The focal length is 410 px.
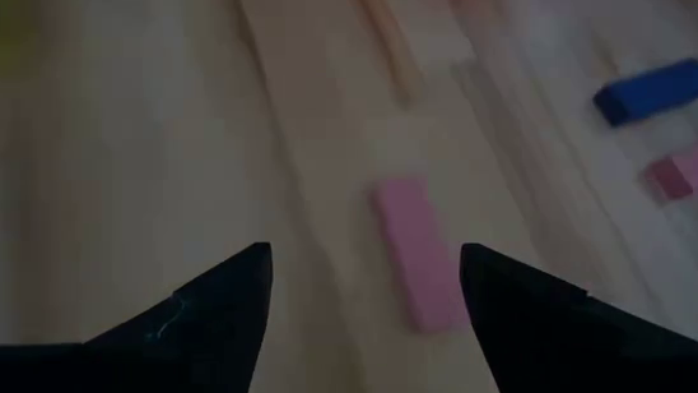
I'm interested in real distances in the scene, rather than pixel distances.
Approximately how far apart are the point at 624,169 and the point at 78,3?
34.8 cm

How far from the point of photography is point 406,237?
0.708 ft

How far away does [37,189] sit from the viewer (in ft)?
0.65

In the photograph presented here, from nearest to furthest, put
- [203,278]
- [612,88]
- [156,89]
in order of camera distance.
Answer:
[203,278], [156,89], [612,88]

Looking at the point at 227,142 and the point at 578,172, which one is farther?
the point at 578,172

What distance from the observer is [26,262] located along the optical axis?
0.18 meters

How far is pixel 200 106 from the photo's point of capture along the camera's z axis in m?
0.23

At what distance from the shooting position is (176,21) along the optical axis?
0.25 metres

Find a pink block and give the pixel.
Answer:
(409,268)

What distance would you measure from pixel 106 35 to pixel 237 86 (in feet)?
0.28

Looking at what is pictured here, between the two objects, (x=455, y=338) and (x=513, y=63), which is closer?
(x=455, y=338)

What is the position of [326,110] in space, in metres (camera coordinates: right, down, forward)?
(-0.013, -0.050, 0.239)

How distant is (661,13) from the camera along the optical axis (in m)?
0.32

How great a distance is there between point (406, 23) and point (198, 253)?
0.643 feet

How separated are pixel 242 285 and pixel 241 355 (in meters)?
0.01

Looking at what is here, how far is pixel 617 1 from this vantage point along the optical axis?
313 millimetres

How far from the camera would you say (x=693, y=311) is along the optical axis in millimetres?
228

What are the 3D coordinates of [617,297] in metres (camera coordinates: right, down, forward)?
(0.141, 0.053, 0.224)
